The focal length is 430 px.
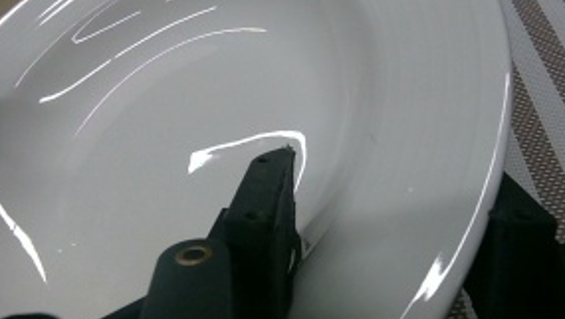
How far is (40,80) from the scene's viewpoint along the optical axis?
0.19m

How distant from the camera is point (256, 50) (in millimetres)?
167

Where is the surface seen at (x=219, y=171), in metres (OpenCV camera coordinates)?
(-0.020, 0.004, 0.144)

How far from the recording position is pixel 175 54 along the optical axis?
18.5 centimetres

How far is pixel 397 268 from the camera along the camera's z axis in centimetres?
7.2

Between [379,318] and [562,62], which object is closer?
[379,318]

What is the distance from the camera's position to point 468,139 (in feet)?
0.25

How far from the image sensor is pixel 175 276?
0.07m

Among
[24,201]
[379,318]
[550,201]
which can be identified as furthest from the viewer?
[24,201]

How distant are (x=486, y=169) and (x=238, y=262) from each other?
4.5cm

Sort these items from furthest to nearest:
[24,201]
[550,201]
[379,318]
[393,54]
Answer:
[24,201]
[550,201]
[393,54]
[379,318]

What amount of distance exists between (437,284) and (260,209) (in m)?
0.03

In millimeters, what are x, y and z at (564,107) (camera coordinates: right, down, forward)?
(116, -21, 165)

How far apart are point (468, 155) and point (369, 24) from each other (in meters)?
0.05

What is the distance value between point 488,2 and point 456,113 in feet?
0.09

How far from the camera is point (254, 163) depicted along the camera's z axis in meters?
0.09

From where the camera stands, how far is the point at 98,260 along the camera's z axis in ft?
0.48

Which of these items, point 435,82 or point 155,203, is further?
point 155,203

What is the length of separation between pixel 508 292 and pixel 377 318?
0.02 m

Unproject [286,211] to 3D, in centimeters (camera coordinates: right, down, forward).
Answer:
(0.1, 1.0, 8.1)

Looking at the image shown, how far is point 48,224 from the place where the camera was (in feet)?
0.54

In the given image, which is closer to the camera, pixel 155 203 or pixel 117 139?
pixel 155 203
